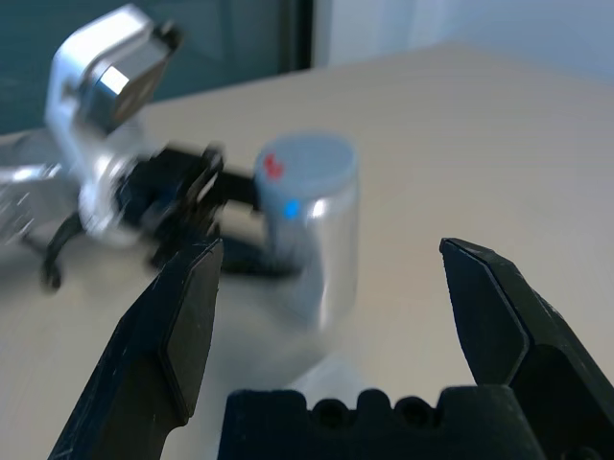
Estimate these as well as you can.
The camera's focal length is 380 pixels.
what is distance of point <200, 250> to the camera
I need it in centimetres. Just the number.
11.0
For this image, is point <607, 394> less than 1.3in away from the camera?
No
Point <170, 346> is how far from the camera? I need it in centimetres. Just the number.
8.2
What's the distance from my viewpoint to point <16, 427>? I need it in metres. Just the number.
0.279
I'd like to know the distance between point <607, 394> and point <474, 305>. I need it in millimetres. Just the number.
36
